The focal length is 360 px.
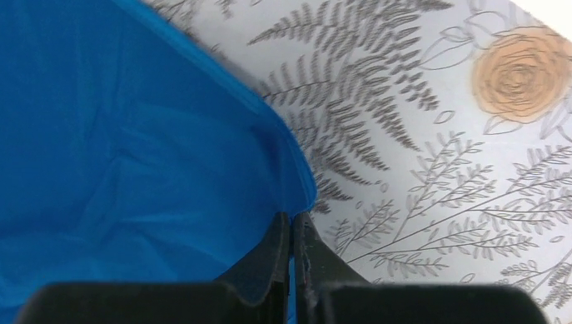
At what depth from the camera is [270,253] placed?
0.10 meters

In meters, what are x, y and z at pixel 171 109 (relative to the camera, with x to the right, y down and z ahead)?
(-0.066, -0.030, 0.209)

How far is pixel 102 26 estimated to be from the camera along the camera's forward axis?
206 millimetres

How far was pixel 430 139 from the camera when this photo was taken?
17.9 cm

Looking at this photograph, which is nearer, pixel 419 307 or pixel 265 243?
pixel 419 307

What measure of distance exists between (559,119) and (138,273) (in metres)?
0.26

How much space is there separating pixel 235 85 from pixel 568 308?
0.21m

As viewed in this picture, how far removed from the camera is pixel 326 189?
19.9 centimetres

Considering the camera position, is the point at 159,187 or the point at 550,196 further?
the point at 159,187

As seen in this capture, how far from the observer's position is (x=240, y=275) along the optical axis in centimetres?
8.2

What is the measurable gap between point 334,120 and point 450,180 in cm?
6.7

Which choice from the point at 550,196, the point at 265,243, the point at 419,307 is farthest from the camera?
the point at 550,196

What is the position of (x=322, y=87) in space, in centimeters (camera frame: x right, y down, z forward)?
(1.9, -3.8, 18.6)

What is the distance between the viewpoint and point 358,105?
184 millimetres

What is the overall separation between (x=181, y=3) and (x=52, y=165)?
138 millimetres

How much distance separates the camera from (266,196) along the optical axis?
206mm

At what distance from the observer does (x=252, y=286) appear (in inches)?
2.94

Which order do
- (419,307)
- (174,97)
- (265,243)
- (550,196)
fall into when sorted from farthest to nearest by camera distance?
(174,97), (550,196), (265,243), (419,307)

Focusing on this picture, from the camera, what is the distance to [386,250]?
19.9cm

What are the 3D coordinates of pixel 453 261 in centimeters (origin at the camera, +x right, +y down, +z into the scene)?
(9.1, 5.4, 19.1)

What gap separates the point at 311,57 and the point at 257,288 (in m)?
0.14

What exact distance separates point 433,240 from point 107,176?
19.9cm
